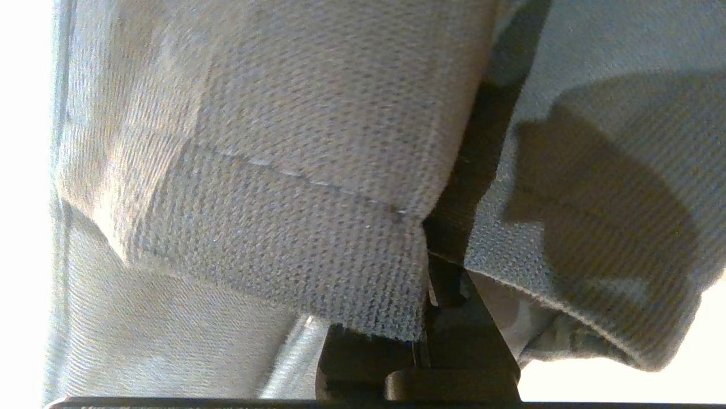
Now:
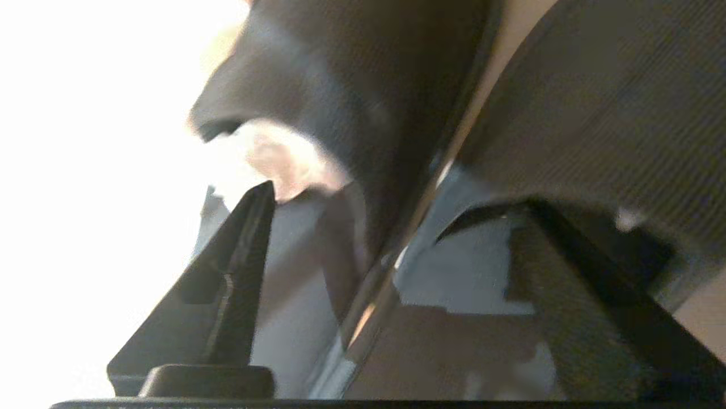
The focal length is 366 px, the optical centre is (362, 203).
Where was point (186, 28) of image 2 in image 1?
out of view
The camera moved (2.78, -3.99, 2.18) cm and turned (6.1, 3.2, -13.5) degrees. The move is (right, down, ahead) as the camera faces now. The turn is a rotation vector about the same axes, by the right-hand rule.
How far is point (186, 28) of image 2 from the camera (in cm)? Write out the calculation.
In image 1: out of view, so can't triangulate
Depth: about 18.1 cm
